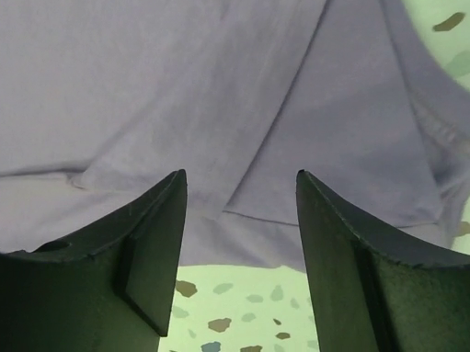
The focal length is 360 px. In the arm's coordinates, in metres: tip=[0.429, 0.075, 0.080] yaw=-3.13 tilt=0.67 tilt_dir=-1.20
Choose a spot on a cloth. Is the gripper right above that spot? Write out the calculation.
Cloth: at (241, 53)
Where the gripper would land: (273, 139)
Offset right in the image ≈ -0.018 m
Offset up in the image ≈ 0.049 m
Image right, in the arm's axes = (cos(yaw), sin(yaw)) = (cos(-3.13), sin(-3.13)) = (-1.000, -0.012)
Image up, in the arm's axes = (-sin(yaw), cos(yaw)) = (0.012, -1.000)
Move = offset right * image right + offset up * image up = -0.018 * (-1.000, -0.012) + 0.049 * (0.012, -1.000) = (0.019, -0.049) m
New position = tip + move = (0.429, 0.075) + (0.019, -0.049) = (0.448, 0.026) m
Distance to move = sqrt(0.019^2 + (-0.049)^2) = 0.053 m
Lined up (within 0.02 m)? 0.053 >= 0.02, so no
